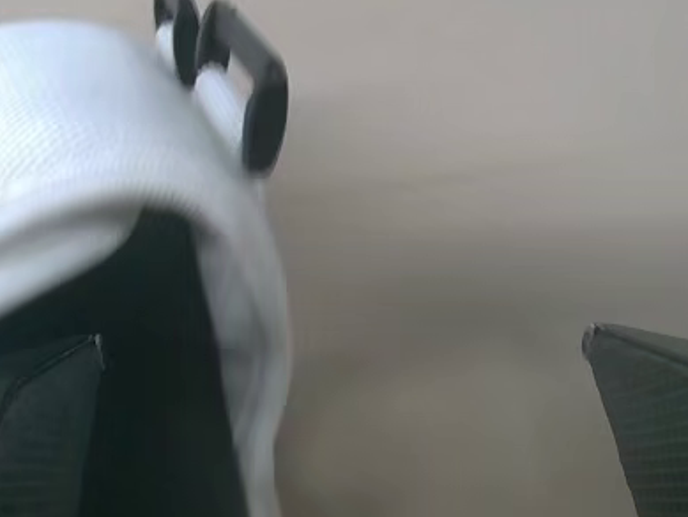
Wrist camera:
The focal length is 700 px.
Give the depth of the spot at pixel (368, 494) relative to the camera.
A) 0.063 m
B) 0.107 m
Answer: B) 0.107 m
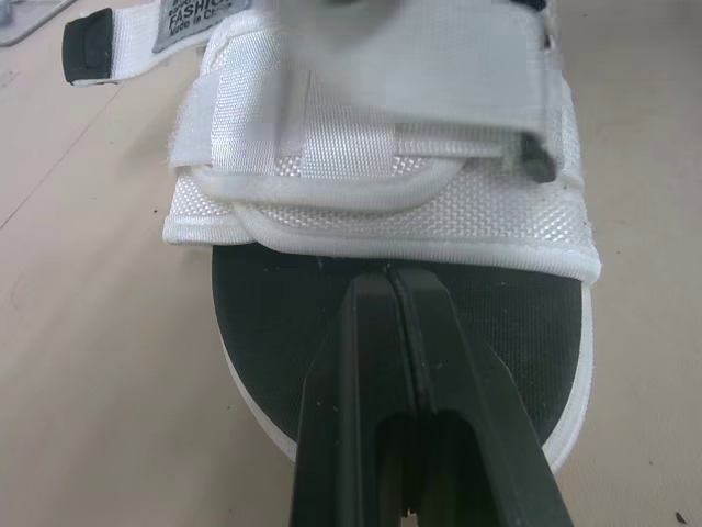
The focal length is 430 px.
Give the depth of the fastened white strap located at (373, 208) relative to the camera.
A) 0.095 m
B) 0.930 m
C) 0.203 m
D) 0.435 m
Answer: A) 0.095 m
